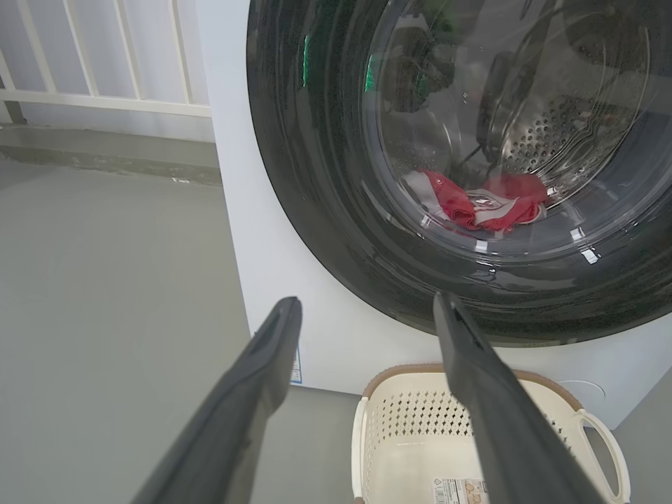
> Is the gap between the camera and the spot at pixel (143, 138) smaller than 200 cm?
yes
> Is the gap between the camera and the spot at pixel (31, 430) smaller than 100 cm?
yes
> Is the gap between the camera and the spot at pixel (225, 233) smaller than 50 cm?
no
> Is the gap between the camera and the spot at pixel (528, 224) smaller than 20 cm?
no
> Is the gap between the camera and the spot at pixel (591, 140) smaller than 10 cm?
no
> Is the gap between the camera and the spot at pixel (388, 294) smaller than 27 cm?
no
